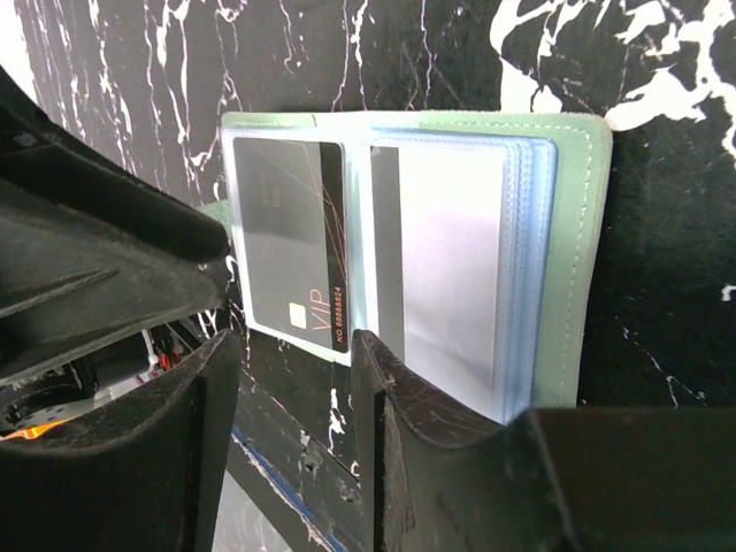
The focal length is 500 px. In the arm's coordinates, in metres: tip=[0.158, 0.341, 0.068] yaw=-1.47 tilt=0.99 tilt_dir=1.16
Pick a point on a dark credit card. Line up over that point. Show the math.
Dark credit card: pixel (290, 230)
Where the gripper would land: (389, 300)
Error right in the picture ≈ -0.051 m
Error up in the picture ≈ 0.012 m
Picture right, in the arm's axes = (cos(yaw), sin(yaw)) = (cos(-1.47), sin(-1.47)) = (0.101, -0.995)
Picture up, in the arm's axes = (-sin(yaw), cos(yaw)) = (0.995, 0.101)
Move = error right × picture right + error up × picture up = -0.051 × (0.101, -0.995) + 0.012 × (0.995, 0.101) = (0.007, 0.052) m
Target = tip + move = (0.158, 0.341) + (0.007, 0.052) = (0.165, 0.393) m
Distance to move = √(0.007² + 0.052²) = 0.052 m
Lined up already (within 0.02 m)? 0.052 ≥ 0.02, so no
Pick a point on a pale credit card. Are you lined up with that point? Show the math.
Pale credit card: pixel (439, 259)
Where the gripper would land: (389, 300)
Error right in the picture ≈ 0.019 m
Error up in the picture ≈ 0.022 m
Picture right, in the arm's axes = (cos(yaw), sin(yaw)) = (cos(-1.47), sin(-1.47)) = (0.101, -0.995)
Picture up, in the arm's axes = (-sin(yaw), cos(yaw)) = (0.995, 0.101)
Move = error right × picture right + error up × picture up = 0.019 × (0.101, -0.995) + 0.022 × (0.995, 0.101) = (0.024, -0.017) m
Target = tip + move = (0.158, 0.341) + (0.024, -0.017) = (0.182, 0.324) m
Distance to move = √(0.024² + (-0.017)²) = 0.029 m
Lined up (within 0.02 m)? 0.029 ≥ 0.02, so no
